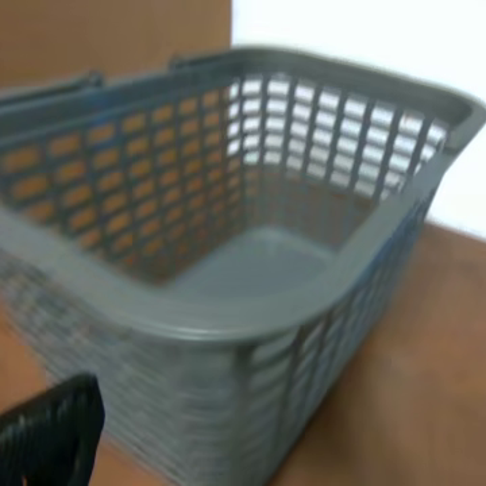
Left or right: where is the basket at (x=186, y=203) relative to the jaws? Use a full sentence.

To center on the basket at (x=186, y=203), the arm must translate left.

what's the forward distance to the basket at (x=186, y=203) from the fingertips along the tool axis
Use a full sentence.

The gripper's remaining advance to be level with the basket at (x=186, y=203) is 0.412 m.

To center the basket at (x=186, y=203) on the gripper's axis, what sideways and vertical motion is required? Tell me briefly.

Go 0.143 m left and 0.112 m down.

